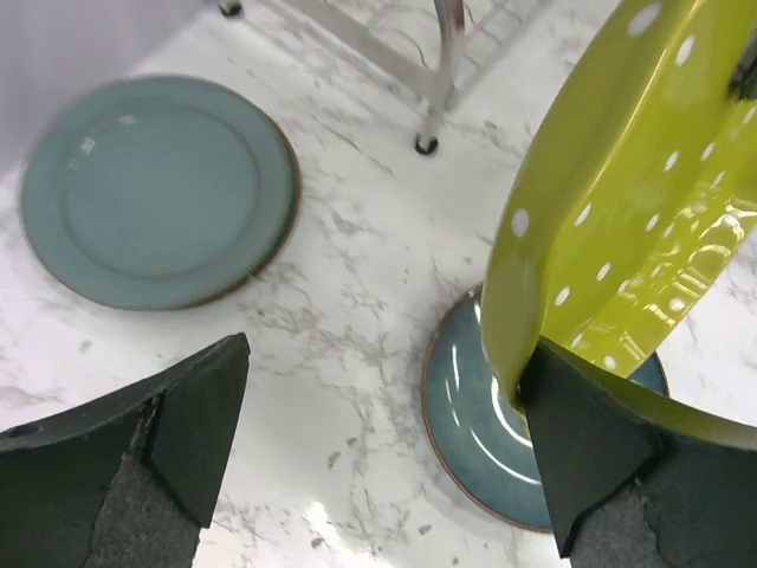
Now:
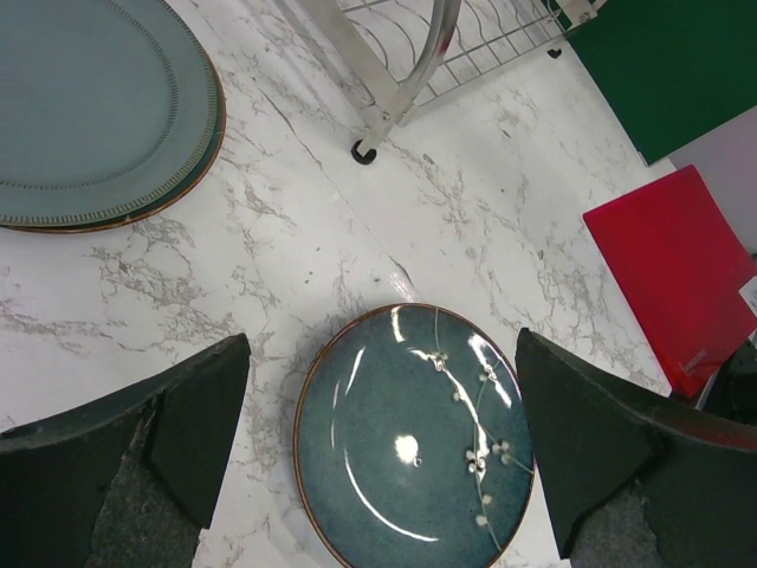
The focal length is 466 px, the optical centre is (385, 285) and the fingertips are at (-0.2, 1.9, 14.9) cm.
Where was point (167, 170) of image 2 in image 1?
[267, 228]
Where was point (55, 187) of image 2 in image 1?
[197, 268]
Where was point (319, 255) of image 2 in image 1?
[410, 253]
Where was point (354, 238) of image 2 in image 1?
[437, 227]
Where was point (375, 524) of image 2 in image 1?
[513, 479]
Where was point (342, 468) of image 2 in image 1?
[471, 438]
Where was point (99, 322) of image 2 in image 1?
[255, 359]
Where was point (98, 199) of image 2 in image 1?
[229, 266]
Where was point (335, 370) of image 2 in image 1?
[447, 353]
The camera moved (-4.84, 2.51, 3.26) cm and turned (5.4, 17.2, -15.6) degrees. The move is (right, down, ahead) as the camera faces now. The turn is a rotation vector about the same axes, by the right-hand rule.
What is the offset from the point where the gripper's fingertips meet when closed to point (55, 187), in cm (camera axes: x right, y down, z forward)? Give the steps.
Match in image 1: (197, 268)
Lens distortion: small
With the camera's turn undone = (197, 268) rotated by (-5.4, -17.2, 15.6) degrees = (17, 232)
Shift in y = 232 - 187 = 45 px
Pixels from centre = 232 - 285 = -53 px
Depth = (focal length * move down - pixels from centre * move ahead) / shift = (466 * 2.51 - (-53) * 3.26) / 45 = (1169.66 - (-172.78)) / 45 = 1342.44 / 45 = 29.8 cm
Right of the camera: about -21.5 cm
Down from the camera: about -6.4 cm
From the fingertips = (right, down, depth) - fingertips = (-21.5, -6.4, 29.8) - (-0.2, 1.9, 14.9) = (-21.3, -8.3, 14.9) cm
Would closing now pinch that exact spot? no
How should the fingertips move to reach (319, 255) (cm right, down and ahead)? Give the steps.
Match in image 1: (410, 253)
Lens distortion: small
With the camera's turn undone = (410, 253) rotated by (-5.4, -17.2, 15.6) degrees = (271, 285)
Shift in x = 271 - 319 = -48 px
Pixels from centre = 271 - 385 = -114 px
Depth = (focal length * move right - pixels from centre * move ahead) / shift = (466 * (-4.84) - (-114) * 3.26) / (-48) = (-2255.44 - (-371.64)) / (-48) = -1883.8 / (-48) = 39.2 cm
Right of the camera = (x - centre x) * depth / focal length = (319 - 385) * 39.2 / 466 = -5.6 cm
Down from the camera = (y - centre y) * depth / focal length = (255 - 285) * 39.2 / 466 = -2.5 cm
From the fingertips = (right, down, depth) - fingertips = (-5.6, -2.5, 39.2) - (-0.2, 1.9, 14.9) = (-5.4, -4.4, 24.3) cm
Would closing now pinch that exact spot? no
